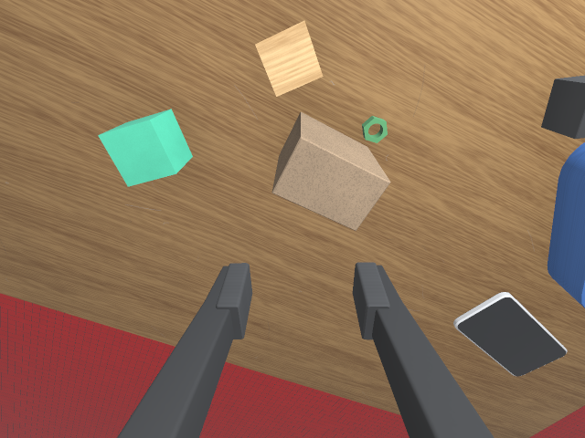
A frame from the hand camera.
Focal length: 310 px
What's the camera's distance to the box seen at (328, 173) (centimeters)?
20.6
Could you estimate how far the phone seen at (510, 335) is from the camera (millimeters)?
390
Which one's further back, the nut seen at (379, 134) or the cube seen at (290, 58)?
nut
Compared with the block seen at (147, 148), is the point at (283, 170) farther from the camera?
No.
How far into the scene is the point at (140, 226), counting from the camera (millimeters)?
331
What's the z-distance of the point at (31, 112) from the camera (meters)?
0.273
